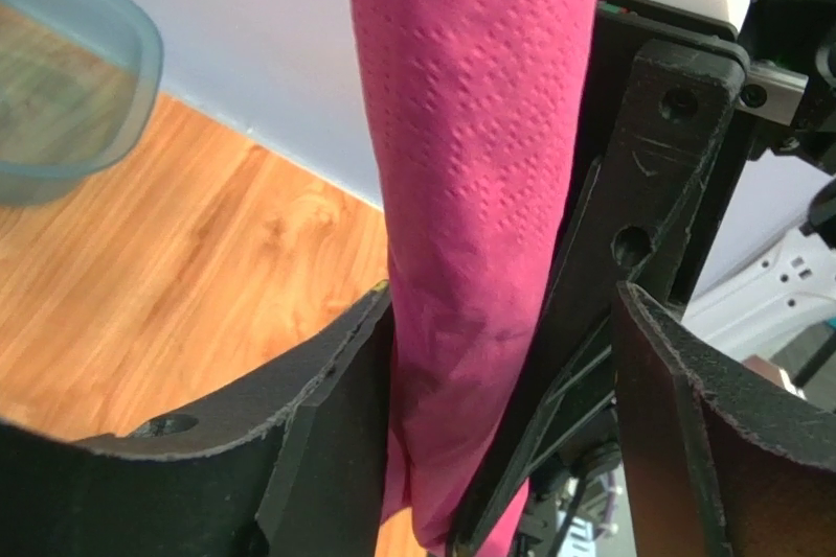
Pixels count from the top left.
Measured at the fingertips, my distance to the roll at pixel (478, 98) is 0.069 metres.
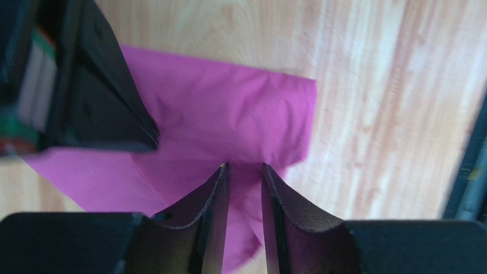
Measured at the fingertips, my distance to the napkin at pixel (228, 108) is 0.039 metres.
